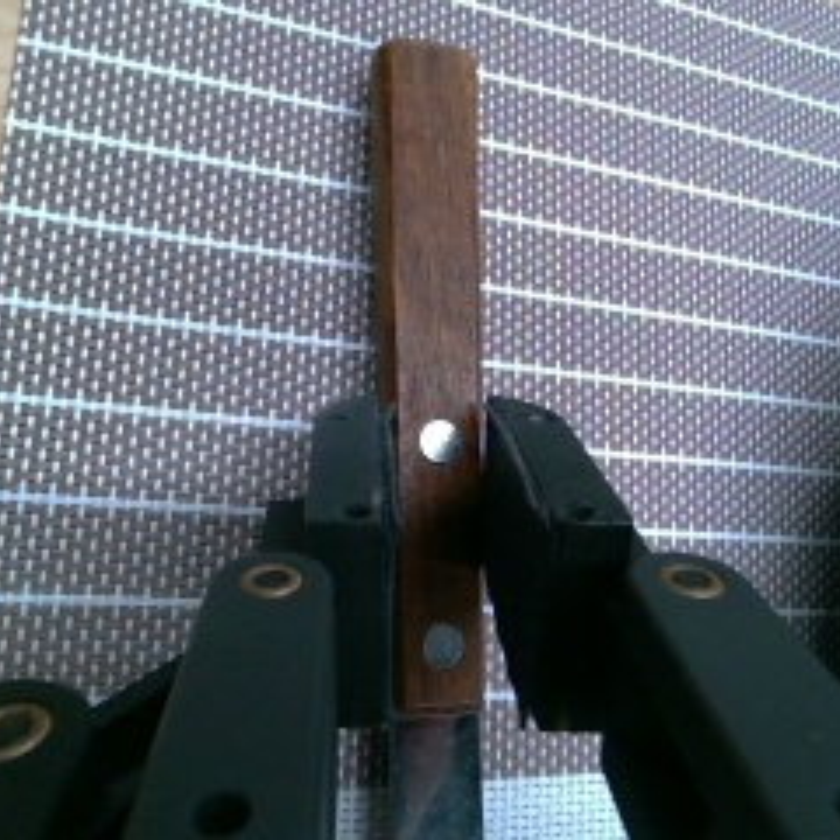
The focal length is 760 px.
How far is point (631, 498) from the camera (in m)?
0.127
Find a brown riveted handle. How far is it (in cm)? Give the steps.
Location: (425, 215)
Endpoints: (381, 380), (479, 377)
Size in the image = √((479 - 381)² + (380 - 377)²) = 98 px
Physical size ≈ 1.3 cm
Depth = focal length × physical size / size in the image = 760 × 1.3 / 98 = 10.1 cm
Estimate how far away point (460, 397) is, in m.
0.097
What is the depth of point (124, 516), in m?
0.103
